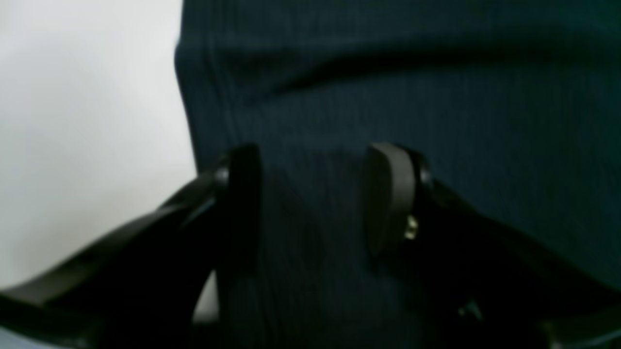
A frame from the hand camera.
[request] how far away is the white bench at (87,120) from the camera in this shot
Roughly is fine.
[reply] 5 inches
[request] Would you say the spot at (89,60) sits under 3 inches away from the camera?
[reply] No
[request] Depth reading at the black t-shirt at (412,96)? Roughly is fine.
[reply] 5 inches
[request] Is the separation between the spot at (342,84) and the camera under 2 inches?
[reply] No
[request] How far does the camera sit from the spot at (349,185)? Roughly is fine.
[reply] 4 inches
